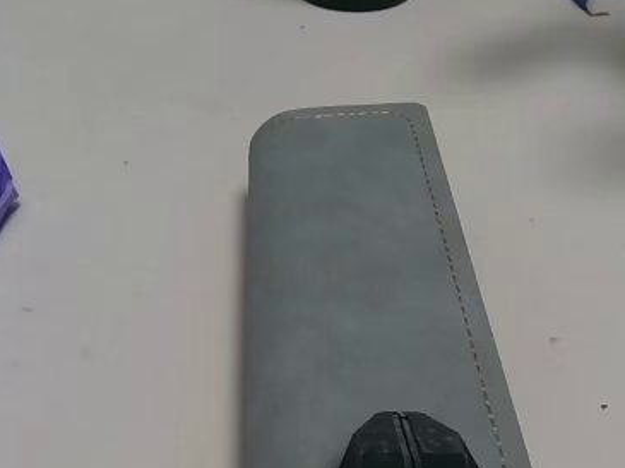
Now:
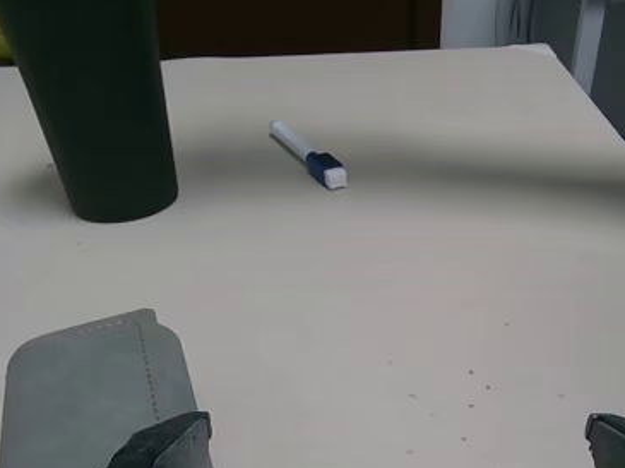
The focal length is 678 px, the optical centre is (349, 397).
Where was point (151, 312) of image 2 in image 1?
[422, 109]
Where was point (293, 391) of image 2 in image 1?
[552, 234]
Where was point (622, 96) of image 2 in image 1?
out of view
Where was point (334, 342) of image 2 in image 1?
[597, 188]
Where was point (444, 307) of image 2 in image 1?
out of view
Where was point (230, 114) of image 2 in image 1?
out of view
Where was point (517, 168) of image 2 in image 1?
out of view
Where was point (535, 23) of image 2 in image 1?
out of view
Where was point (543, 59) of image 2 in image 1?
out of view
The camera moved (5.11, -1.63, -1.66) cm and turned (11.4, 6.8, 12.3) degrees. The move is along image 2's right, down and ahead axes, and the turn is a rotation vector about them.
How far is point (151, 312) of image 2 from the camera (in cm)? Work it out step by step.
Same point in image 1: (422, 109)
Lens distortion: small
Without the rotation = (422, 109) rotated by (-11.4, -6.8, -12.3) degrees = (294, 257)
Disparity in x = 294 - 151 = 143 px
Pixels from centre = 294 - 349 = -55 px
Depth = (focal length * move right - pixels from centre * move ahead) / disparity = (678 * 5.11 - (-55) * (-1.66)) / 143 = (3464.58 - 91.3) / 143 = 3373.28 / 143 = 23.6 cm
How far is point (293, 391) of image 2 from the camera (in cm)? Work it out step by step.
Same point in image 1: (552, 234)
Lens distortion: small
Without the rotation = (552, 234) rotated by (-11.4, -6.8, -12.3) degrees = (440, 345)
Disparity in x = 440 - 293 = 147 px
Pixels from centre = 440 - 349 = 91 px
Depth = (focal length * move right - pixels from centre * move ahead) / disparity = (678 * 5.11 - 91 * (-1.66)) / 147 = (3464.58 - (-151.06)) / 147 = 3615.64 / 147 = 24.6 cm
